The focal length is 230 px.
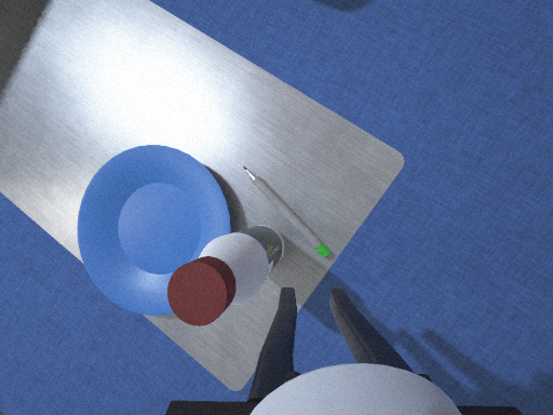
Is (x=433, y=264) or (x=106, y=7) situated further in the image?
(x=106, y=7)

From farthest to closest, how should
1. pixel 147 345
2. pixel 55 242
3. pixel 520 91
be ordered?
pixel 55 242 → pixel 147 345 → pixel 520 91

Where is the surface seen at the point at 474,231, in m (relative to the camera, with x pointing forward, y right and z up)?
(0.221, 0.187, -0.023)

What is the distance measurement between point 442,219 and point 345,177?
100mm

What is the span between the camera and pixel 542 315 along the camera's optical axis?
0.211m

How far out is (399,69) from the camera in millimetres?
232

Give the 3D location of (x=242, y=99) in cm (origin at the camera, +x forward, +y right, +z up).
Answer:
(25.8, -3.7, 11.8)

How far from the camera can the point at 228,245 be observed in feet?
0.458

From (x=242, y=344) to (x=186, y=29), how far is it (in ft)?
1.182

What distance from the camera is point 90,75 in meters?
0.290

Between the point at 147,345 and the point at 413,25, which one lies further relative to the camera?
the point at 147,345

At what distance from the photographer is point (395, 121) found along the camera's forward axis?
233 millimetres

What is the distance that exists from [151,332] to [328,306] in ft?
0.680

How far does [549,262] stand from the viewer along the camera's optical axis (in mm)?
211

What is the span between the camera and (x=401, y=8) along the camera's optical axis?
23.3cm

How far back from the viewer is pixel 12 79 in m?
0.309

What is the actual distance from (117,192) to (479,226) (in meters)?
0.381
